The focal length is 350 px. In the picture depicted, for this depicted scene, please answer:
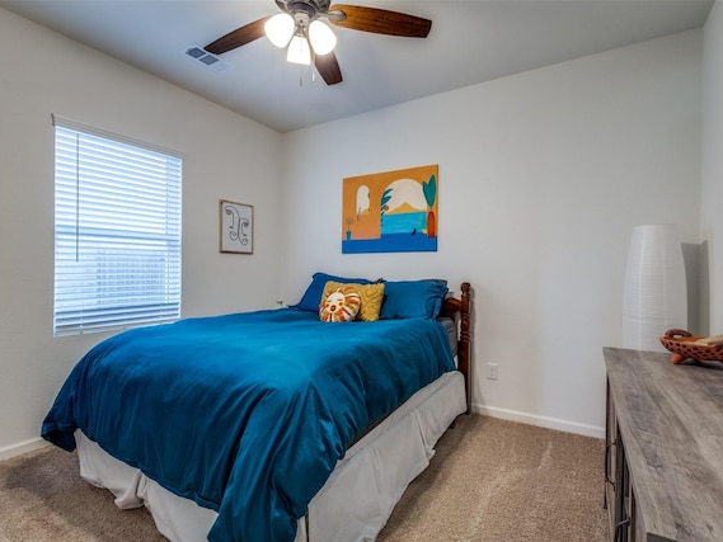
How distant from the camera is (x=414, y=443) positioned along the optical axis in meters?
1.90

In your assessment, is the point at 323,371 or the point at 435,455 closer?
the point at 323,371

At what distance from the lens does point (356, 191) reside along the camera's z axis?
3400 millimetres

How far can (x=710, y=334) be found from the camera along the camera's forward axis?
74.1 inches

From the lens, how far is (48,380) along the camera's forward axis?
2.30 meters

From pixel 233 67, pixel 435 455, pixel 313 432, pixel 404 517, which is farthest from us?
pixel 233 67

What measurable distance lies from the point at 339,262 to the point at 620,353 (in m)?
2.47

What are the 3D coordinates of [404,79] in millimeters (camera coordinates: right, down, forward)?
(341, -1499, 2759)

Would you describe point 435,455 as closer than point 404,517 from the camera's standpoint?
No

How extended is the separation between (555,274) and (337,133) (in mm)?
2388

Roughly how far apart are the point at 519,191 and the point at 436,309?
1.09 meters

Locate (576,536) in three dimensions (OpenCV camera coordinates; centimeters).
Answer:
(91, 113, 149)

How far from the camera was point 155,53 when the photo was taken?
2.52 meters

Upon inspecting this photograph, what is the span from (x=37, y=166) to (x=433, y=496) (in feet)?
9.82

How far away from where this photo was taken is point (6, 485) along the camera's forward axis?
187 centimetres

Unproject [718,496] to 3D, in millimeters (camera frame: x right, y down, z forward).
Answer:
(540, 342, 524)

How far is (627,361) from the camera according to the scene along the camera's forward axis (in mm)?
1338

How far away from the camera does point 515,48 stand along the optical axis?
2356 millimetres

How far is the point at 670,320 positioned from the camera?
1.77 metres

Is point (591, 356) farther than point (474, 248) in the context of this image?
No

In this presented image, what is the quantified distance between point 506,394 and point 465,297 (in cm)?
80

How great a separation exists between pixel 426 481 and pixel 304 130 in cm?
339

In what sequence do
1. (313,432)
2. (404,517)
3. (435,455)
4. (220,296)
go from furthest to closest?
(220,296) → (435,455) → (404,517) → (313,432)
